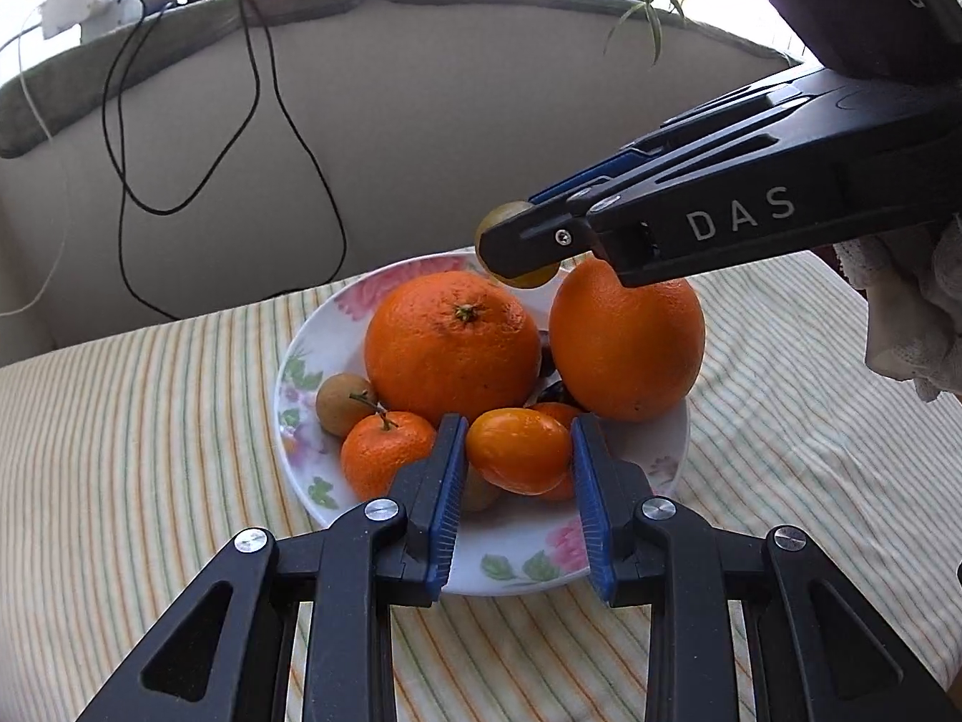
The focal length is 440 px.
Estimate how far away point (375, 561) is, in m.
0.066
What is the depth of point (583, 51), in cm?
42.9
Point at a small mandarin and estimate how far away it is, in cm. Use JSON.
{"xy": [379, 461], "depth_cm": 12.9}
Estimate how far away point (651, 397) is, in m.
0.150
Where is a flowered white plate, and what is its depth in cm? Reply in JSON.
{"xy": [529, 568], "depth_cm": 12.5}
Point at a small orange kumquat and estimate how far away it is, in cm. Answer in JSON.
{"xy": [520, 461], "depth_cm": 10.6}
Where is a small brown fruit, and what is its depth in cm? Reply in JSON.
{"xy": [336, 403], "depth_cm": 15.2}
